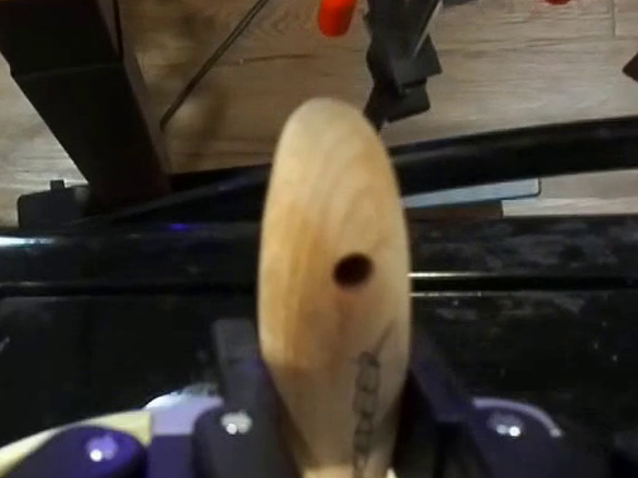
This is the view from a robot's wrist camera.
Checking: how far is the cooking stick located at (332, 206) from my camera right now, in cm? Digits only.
13.9
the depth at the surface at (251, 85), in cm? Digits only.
130.7
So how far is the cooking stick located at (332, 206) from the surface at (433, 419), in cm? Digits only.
3.4
